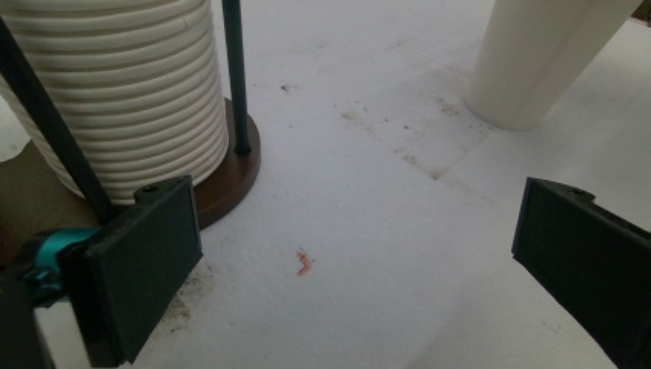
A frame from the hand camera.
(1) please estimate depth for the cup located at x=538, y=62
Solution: Approx. 18.7 centimetres
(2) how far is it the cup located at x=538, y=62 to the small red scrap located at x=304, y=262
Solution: Approx. 17.2 centimetres
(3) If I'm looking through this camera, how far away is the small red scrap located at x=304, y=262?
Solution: Approx. 13.6 centimetres
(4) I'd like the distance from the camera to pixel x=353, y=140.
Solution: Approx. 19.6 centimetres
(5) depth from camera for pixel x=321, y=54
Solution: Approx. 27.1 centimetres
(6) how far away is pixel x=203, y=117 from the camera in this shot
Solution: Approx. 13.1 centimetres
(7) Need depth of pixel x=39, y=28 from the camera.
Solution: Approx. 8.6 centimetres
